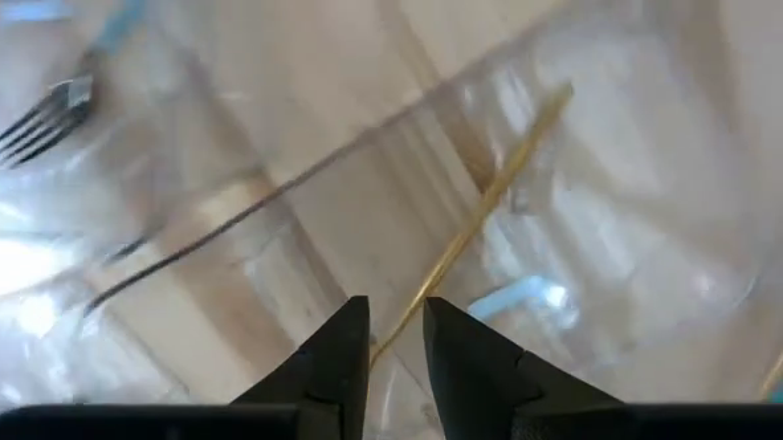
[request] Is it true that the teal-handled fork located at 48,111 is anywhere but the right half of the image? Return JSON.
[reply] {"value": "yes"}
[request] To back off from the teal-handled fork located at 48,111, should the gripper head right or left in the camera's view? Return JSON.
[reply] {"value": "right"}
[request] Discarding the one that sits higher in the picture, which of the slim gold utensil located at 492,199 or the teal-handled fork located at 48,111 is kept? Return JSON.
[reply] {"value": "the slim gold utensil"}
[request] If a vertical line through the gripper splits the frame and I delete the piece holding the slim gold utensil located at 492,199, is it the left or right piece that gets deleted? Return JSON.
[reply] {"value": "right"}
[request] If a scanner read this picture from top to bottom, which of the slim gold utensil located at 492,199 or the teal-handled fork located at 48,111 would get scanned first? Return JSON.
[reply] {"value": "the teal-handled fork"}
[request] Suppose the slim gold utensil located at 492,199 stays put and the gripper edges left from the camera's view. Does the gap between them shrink? Return JSON.
[reply] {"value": "no"}
